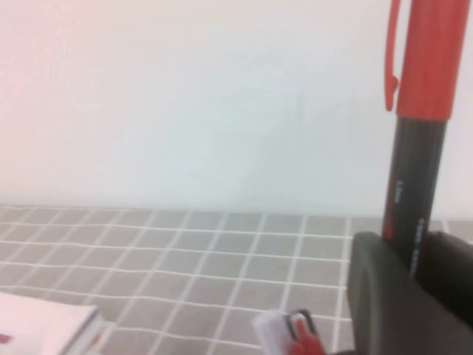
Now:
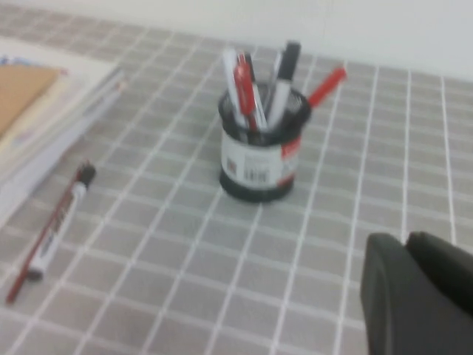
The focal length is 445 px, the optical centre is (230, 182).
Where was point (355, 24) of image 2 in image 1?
[453, 176]
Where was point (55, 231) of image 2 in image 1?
out of view
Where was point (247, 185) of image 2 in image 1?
out of view
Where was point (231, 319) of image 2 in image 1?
out of view
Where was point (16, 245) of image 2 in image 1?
out of view
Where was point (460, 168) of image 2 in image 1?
out of view
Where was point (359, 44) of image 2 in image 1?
[464, 201]
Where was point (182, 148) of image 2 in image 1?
out of view
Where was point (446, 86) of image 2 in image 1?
out of view
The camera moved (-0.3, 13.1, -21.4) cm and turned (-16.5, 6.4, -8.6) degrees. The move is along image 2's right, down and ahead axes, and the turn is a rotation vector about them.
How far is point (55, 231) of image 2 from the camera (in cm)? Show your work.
In image 1: out of view, so can't triangulate
Estimated depth ≈ 43.1 cm
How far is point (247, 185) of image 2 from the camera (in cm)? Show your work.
In image 1: out of view, so can't triangulate
Estimated depth ≈ 45.9 cm
